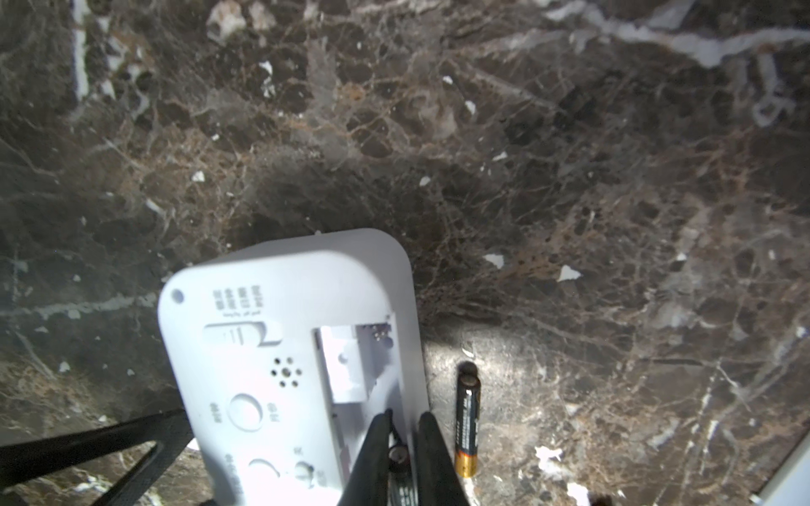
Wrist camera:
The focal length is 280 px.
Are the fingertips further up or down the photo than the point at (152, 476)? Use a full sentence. In the photo, the fingertips appear further up.
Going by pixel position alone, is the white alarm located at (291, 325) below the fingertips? No.
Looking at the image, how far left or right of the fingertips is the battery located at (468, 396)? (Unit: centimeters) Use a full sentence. Compared with the fingertips, the battery located at (468, 396) sits off to the side by 2.7 centimeters right.
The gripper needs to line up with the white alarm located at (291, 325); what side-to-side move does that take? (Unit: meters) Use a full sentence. The lateral move that lines the hand up with the white alarm located at (291, 325) is 0.033 meters left.
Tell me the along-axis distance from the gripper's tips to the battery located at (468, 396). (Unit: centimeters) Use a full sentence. Along the tool axis, the battery located at (468, 396) sits beyond the tool tip by 2.0 centimeters.
